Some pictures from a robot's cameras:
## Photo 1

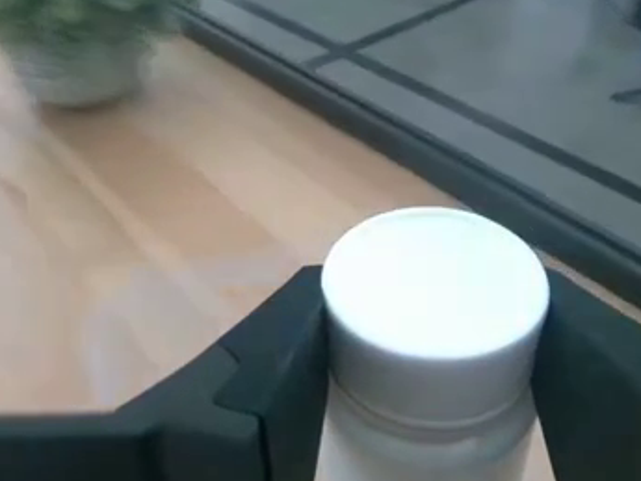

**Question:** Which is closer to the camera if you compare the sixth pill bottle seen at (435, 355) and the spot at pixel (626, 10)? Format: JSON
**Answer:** {"answer": "sixth pill bottle seen at (435, 355)"}

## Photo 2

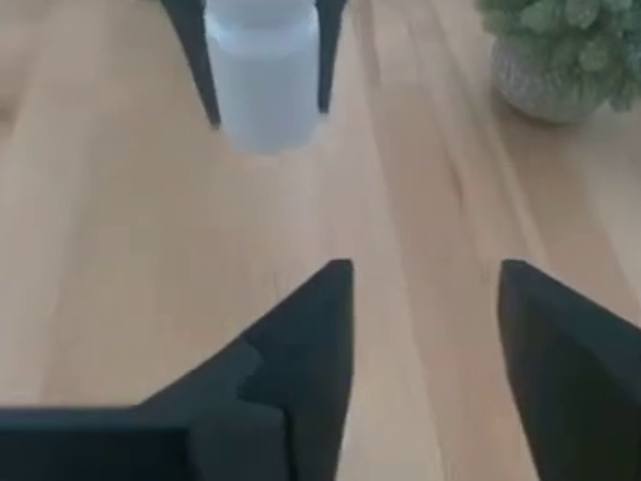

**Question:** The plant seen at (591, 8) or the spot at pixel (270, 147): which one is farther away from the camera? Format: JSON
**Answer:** {"answer": "plant seen at (591, 8)"}

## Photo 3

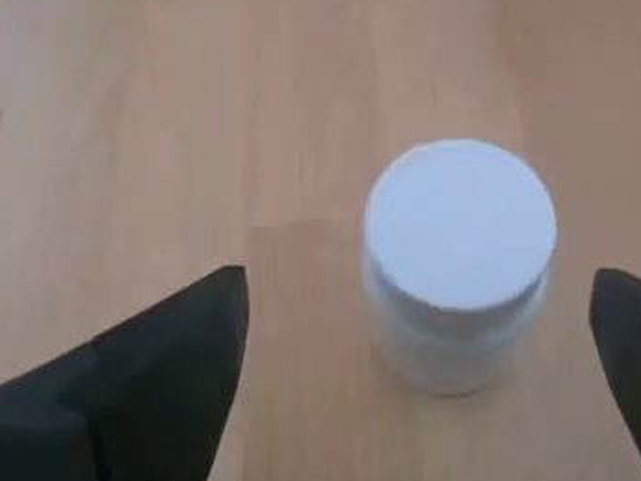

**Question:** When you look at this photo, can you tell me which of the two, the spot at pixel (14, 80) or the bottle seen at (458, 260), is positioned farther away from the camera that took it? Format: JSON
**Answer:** {"answer": "spot at pixel (14, 80)"}

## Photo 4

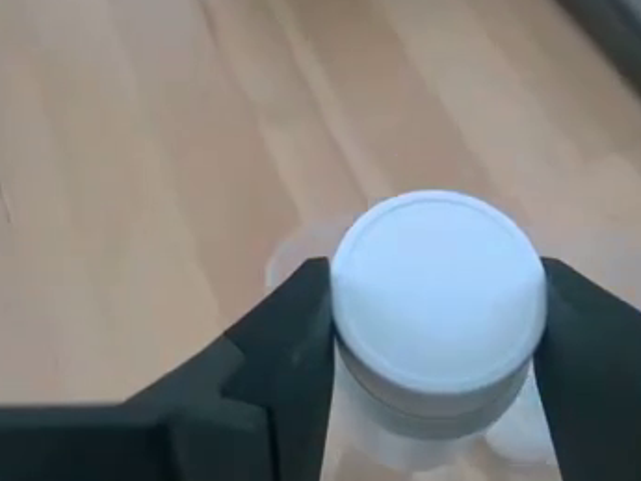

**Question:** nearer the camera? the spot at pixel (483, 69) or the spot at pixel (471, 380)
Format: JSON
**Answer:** {"answer": "spot at pixel (471, 380)"}

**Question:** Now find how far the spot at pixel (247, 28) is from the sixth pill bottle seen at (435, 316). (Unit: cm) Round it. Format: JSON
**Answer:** {"answer_cm": 28}

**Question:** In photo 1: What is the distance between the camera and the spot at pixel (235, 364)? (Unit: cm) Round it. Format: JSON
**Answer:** {"answer_cm": 7}

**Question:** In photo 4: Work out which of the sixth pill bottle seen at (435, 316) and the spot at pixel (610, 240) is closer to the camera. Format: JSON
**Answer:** {"answer": "sixth pill bottle seen at (435, 316)"}

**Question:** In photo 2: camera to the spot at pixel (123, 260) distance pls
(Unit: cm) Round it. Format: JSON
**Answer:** {"answer_cm": 34}

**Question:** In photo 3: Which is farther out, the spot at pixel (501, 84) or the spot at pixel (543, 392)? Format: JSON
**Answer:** {"answer": "spot at pixel (501, 84)"}

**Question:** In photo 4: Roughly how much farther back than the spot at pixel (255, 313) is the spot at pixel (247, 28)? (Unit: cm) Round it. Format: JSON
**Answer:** {"answer_cm": 25}

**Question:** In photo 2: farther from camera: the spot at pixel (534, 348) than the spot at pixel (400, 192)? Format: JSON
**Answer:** {"answer": false}

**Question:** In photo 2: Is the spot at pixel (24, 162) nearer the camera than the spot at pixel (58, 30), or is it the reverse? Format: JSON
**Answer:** {"answer": "spot at pixel (24, 162)"}

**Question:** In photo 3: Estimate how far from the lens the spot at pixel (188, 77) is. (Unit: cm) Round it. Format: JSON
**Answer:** {"answer_cm": 23}

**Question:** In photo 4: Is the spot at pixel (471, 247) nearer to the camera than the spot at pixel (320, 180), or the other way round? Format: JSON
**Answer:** {"answer": "spot at pixel (471, 247)"}

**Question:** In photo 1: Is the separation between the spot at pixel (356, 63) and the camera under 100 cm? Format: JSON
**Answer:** {"answer": false}

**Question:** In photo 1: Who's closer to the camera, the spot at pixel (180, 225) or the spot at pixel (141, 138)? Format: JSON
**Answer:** {"answer": "spot at pixel (180, 225)"}

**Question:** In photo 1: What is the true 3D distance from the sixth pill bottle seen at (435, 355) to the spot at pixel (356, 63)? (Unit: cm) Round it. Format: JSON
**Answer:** {"answer_cm": 245}

